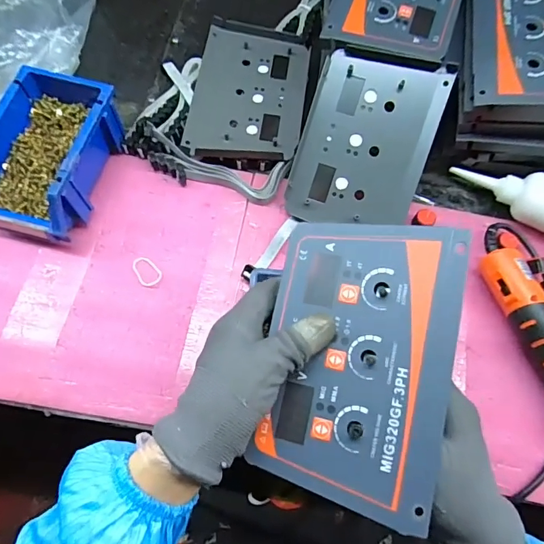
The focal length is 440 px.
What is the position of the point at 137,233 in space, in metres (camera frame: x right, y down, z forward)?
(-0.144, -0.041, 0.467)

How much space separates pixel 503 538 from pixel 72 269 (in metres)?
0.427

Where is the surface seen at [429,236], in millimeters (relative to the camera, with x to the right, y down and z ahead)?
(109, -25, 304)

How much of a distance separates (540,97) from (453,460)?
0.334 m

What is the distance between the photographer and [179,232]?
18.55 inches

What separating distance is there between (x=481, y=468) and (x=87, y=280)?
38.1cm

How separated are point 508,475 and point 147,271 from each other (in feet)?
1.283

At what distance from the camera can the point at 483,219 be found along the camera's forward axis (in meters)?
0.476

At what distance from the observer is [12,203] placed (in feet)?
1.434

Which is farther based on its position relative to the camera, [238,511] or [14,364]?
[238,511]

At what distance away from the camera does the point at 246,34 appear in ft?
1.805

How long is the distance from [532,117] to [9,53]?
1.919 feet

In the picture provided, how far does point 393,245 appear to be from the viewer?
12.05 inches

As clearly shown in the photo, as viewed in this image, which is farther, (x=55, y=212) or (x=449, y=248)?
(x=55, y=212)

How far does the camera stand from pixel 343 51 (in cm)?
45.2

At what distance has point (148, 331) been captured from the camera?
42.7cm

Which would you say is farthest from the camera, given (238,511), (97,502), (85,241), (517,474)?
(238,511)

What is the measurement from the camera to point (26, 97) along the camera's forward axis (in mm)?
454

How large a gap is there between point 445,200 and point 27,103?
46.5 cm

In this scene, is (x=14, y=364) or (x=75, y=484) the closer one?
(x=75, y=484)

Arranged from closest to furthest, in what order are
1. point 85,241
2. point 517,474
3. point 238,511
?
point 517,474 < point 85,241 < point 238,511

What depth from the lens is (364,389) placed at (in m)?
0.292

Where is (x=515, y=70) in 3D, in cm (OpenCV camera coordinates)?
(22.8, -18.9, 41.1)
